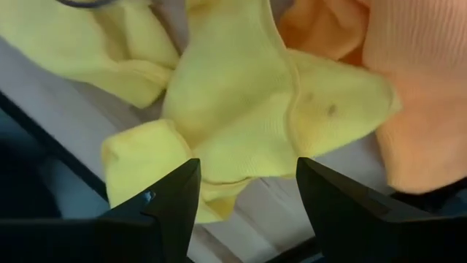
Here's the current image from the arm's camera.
If the camera-carrying gripper advances 6.9 cm, do the fingertips stop short of the point even with the orange towel at [404, 36]? Format: JSON
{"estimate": false}

is the bright yellow towel at [268, 104] left or right of the orange towel at [404, 36] in this picture? Format: JSON
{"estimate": "left"}

To reach the bright yellow towel at [268, 104] in this image, which way should the orange towel at [404, 36] go vertically? Format: JSON
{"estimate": "down"}

Determine whether a 3 cm forward translation of the gripper leaves the fingertips short of the point level with the bright yellow towel at [268, 104]. Format: JSON
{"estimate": true}

